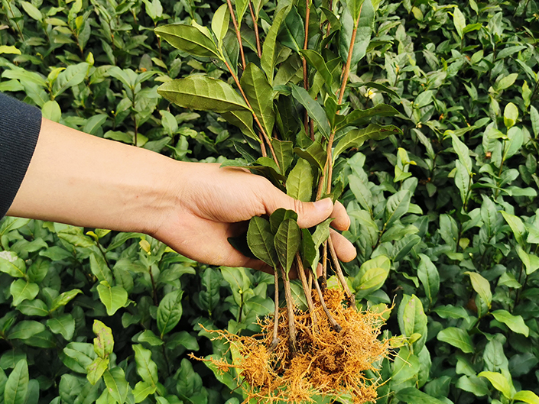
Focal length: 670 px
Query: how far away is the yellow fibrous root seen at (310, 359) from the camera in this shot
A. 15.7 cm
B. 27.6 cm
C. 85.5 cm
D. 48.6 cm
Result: D.
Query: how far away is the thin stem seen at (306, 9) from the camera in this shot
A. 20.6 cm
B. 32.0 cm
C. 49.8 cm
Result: C.
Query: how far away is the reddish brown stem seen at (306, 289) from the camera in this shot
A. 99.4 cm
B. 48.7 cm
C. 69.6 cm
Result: B.
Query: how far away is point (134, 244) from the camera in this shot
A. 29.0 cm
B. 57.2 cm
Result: B.
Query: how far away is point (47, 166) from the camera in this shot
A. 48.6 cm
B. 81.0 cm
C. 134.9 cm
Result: A.
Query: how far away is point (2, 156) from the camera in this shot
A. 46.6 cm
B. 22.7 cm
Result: A.
